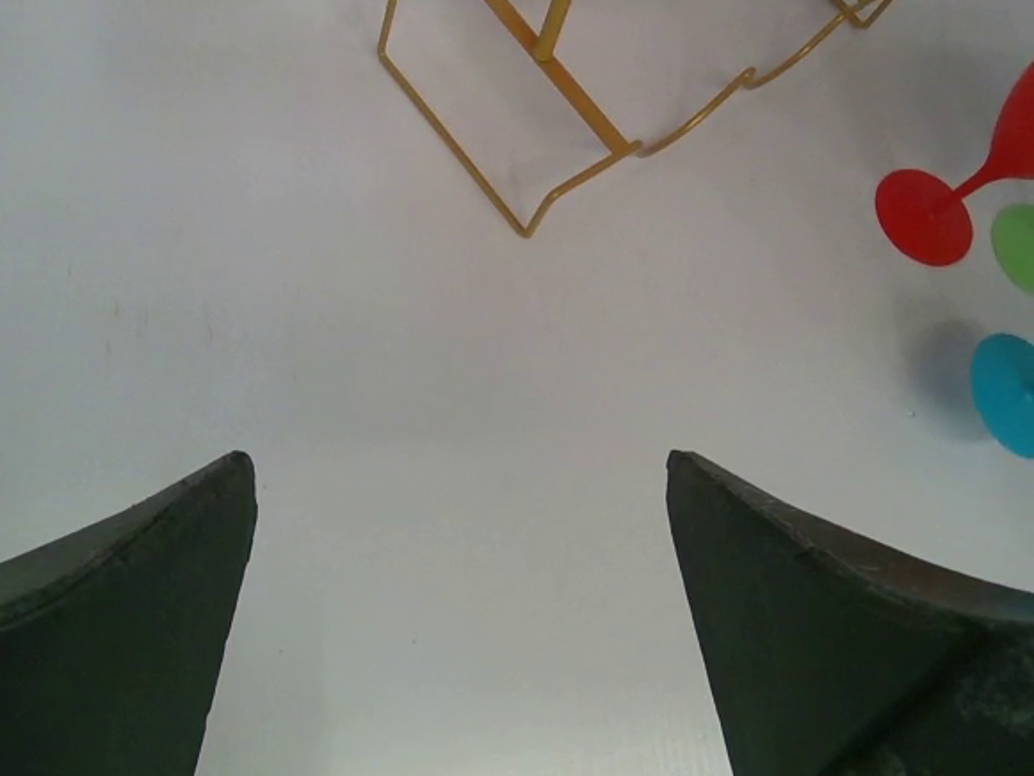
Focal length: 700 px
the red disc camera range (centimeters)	46.7
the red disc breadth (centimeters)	5.2
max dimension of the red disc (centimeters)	7.3
